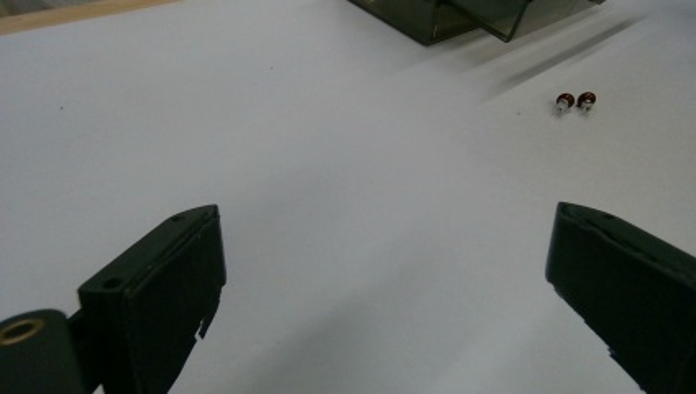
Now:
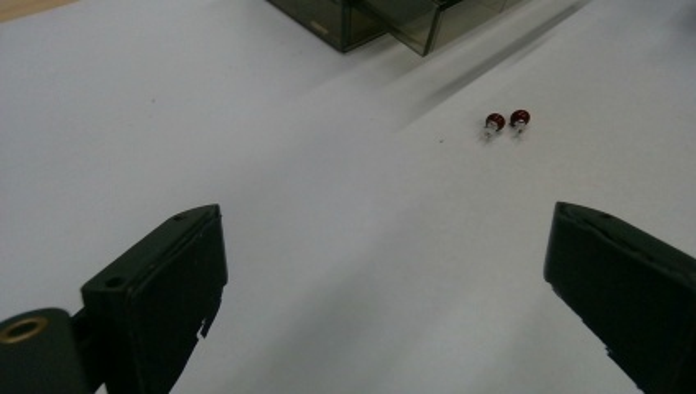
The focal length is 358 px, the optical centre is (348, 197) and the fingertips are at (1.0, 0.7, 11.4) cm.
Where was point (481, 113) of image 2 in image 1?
[552, 95]
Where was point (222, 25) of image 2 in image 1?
[318, 20]
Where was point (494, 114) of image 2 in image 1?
[566, 93]
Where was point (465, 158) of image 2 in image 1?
[540, 126]
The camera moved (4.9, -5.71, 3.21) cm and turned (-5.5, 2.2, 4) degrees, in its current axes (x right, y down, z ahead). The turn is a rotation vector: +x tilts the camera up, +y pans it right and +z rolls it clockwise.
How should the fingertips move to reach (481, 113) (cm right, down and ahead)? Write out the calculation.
In image 1: (552, 95)
Lens distortion: small
Corrected for the turn = (552, 95) rotated by (5.5, -2.2, -4) degrees = (532, 45)
Parallax in y = 45 − 113 = -68 px
Pixels from centre = 45 − 197 = -152 px
Depth = (focal length × move down − pixels from centre × move ahead) ÷ parallax = (358 × (-5.71) − (-152) × 3.21) ÷ (-68) = (-2044.18 − (-487.92)) ÷ (-68) = -1556.26 ÷ (-68) = 22.9 cm
Right of the camera = (x − centre x) × depth ÷ focal length = (481 − 348) × 22.9 ÷ 358 = 8.5 cm
Down from the camera = (y − centre y) × depth ÷ focal length = (113 − 197) × 22.9 ÷ 358 = -5.4 cm
Offset = (right, down, depth) − fingertips = (8.5, -5.4, 22.9) − (1.0, 0.7, 11.4) = (7.5, -6.1, 11.5) cm
Between the fingers? no
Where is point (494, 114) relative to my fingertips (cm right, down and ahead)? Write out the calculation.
In image 1: (566, 93)
Lens distortion: small
Corrected for the turn = (566, 93) rotated by (5.5, -2.2, -4) degrees = (546, 42)
Parallax in y = 42 − 114 = -72 px
Pixels from centre = 42 − 197 = -155 px
Depth = (focal length × move down − pixels from centre × move ahead) ÷ parallax = (358 × (-5.71) − (-155) × 3.21) ÷ (-72) = (-2044.18 − (-497.55)) ÷ (-72) = -1546.63 ÷ (-72) = 21.5 cm
Right of the camera = (x − centre x) × depth ÷ focal length = (494 − 348) × 21.5 ÷ 358 = 8.8 cm
Down from the camera = (y − centre y) × depth ÷ focal length = (114 − 197) × 21.5 ÷ 358 = -5.0 cm
Offset = (right, down, depth) − fingertips = (8.8, -5.0, 21.5) − (1.0, 0.7, 11.4) = (7.8, -5.7, 10.1) cm
Between the fingers? no
